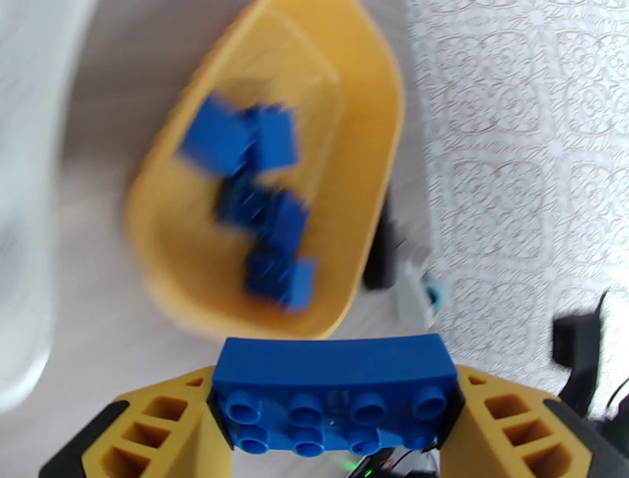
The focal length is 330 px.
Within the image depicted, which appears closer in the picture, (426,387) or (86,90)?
(426,387)

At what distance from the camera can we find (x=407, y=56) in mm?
449

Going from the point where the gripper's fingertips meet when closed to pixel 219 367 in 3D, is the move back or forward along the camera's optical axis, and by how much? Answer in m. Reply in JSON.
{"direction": "back", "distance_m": 0.019}

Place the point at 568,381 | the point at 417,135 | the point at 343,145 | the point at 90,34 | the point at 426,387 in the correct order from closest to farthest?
the point at 426,387 < the point at 90,34 < the point at 568,381 < the point at 343,145 < the point at 417,135

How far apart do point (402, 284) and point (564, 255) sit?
0.306m

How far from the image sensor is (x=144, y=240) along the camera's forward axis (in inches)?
4.39

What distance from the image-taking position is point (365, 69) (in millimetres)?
261

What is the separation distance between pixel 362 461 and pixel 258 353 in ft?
1.608

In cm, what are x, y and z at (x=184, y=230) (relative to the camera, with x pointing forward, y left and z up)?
(19.0, 8.5, 0.2)

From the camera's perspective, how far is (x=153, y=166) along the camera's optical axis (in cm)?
11.2

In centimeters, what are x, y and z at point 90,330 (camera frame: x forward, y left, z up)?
(14.4, 13.3, -5.5)

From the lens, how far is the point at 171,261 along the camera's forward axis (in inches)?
7.24

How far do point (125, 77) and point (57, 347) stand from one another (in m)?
0.159

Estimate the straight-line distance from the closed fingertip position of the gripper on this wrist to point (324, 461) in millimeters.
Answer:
355

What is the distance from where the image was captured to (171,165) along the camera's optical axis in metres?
0.179

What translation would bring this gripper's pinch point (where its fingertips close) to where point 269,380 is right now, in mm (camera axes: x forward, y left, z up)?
(-22, 15, 15)

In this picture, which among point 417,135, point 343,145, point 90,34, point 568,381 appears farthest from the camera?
point 417,135

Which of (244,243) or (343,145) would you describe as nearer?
(244,243)

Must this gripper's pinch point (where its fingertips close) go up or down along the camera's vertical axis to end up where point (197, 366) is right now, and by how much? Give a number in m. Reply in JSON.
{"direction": "down", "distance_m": 0.045}

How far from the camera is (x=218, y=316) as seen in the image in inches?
5.75

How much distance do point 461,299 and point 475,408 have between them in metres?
0.569

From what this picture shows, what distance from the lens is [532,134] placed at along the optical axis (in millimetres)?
412

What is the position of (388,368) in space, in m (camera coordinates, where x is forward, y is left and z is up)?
(0.072, -0.015, -0.031)

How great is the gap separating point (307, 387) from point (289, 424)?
0.55 inches

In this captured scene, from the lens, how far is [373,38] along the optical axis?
0.231 meters

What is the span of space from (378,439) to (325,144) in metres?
0.252

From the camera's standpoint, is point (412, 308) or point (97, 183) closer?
point (97, 183)
